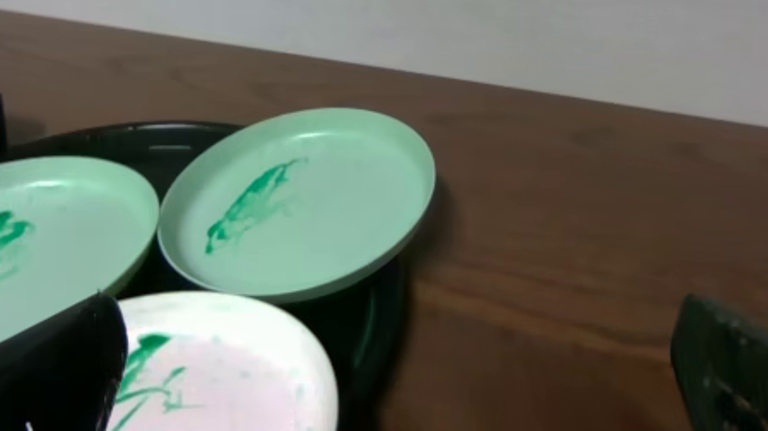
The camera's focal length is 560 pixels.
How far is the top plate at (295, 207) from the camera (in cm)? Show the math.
Actual size ≈ 17.8 cm
Edges: (164, 251), (432, 161)
Apparent size = √((432 − 164)² + (251 − 161)²) = 283 px
Depth = focal length × actual size ÷ apparent size = 560 × 17.8 ÷ 283 = 35.2 cm
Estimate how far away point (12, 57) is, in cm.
65.2
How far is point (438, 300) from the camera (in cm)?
33.6
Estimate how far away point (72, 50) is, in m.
0.679
